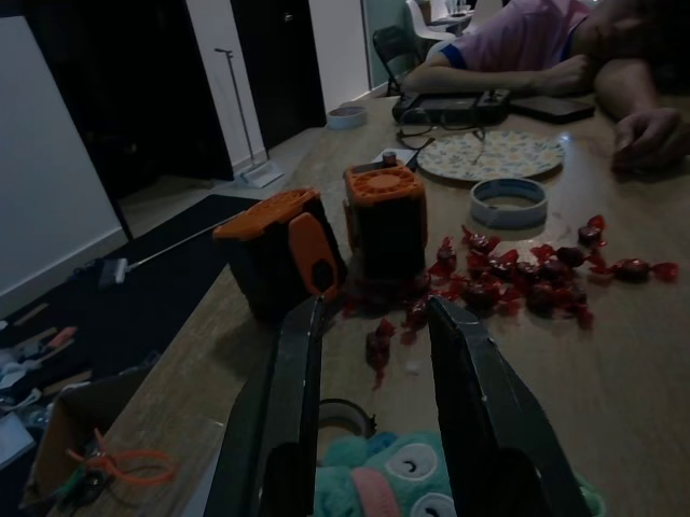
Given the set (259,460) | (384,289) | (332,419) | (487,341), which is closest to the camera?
(259,460)

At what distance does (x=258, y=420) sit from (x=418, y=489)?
13.7 cm

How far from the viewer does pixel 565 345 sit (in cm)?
29.4

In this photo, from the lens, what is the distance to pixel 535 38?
83.4 centimetres

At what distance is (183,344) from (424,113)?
56.9 centimetres

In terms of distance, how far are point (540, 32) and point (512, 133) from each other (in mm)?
349

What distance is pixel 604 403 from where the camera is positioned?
0.821 feet

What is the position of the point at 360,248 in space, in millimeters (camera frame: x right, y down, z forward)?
(10, -10, 369)

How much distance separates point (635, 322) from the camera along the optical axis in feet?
0.99

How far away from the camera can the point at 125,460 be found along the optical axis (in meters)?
0.26

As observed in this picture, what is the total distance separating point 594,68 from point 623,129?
1.141 ft

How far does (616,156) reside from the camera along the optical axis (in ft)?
1.62

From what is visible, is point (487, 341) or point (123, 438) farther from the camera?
point (123, 438)

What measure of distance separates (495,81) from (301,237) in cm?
63.4

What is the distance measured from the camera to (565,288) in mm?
327

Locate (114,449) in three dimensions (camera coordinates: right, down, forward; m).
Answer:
(-0.144, 0.116, 0.264)

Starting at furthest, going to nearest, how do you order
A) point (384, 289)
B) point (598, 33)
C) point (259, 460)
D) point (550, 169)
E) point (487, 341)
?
point (598, 33) → point (550, 169) → point (384, 289) → point (487, 341) → point (259, 460)

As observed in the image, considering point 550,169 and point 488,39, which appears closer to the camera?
point 550,169

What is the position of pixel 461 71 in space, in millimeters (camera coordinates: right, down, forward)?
(207, -349, 800)

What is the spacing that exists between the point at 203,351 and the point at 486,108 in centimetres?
58.9

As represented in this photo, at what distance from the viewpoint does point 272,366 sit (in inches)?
3.19

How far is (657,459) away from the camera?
0.719 feet

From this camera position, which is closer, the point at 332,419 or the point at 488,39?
the point at 332,419
